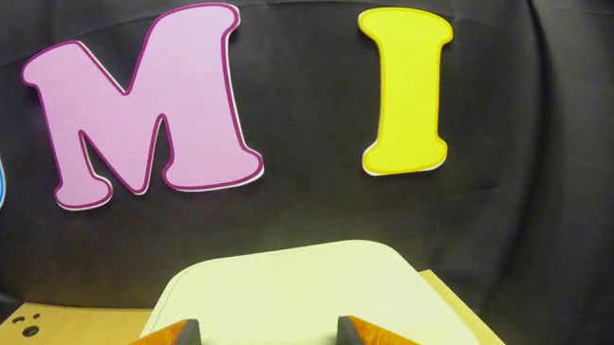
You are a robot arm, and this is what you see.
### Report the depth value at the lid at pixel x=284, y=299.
It's 18.7 cm away.

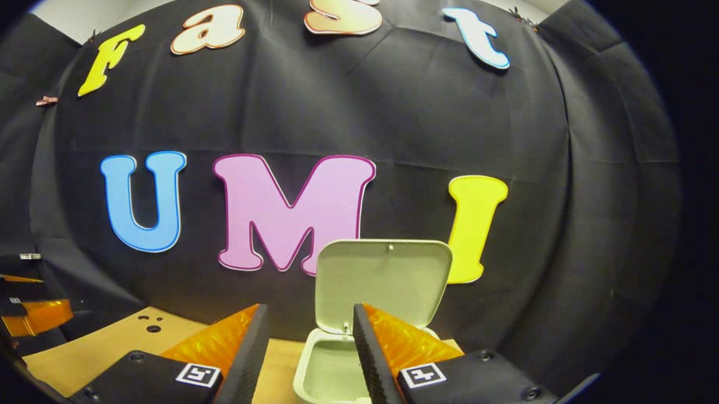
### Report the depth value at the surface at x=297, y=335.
It's 59.8 cm away.

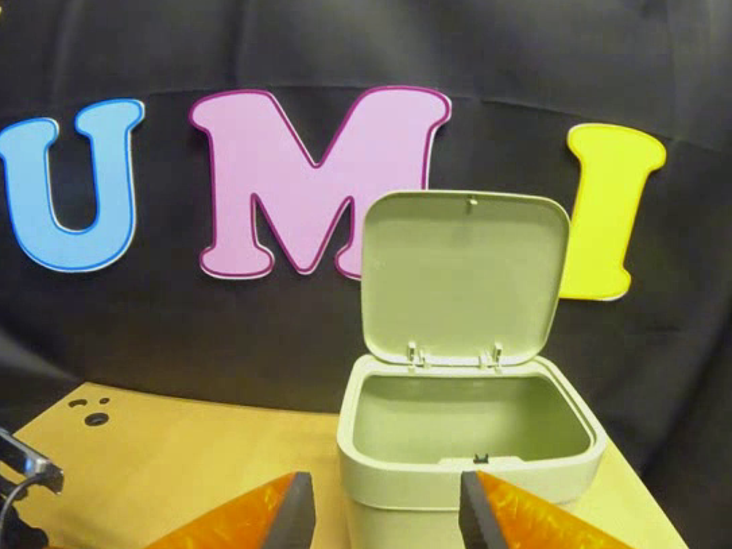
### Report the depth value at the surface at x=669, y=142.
It's 49.6 cm away.

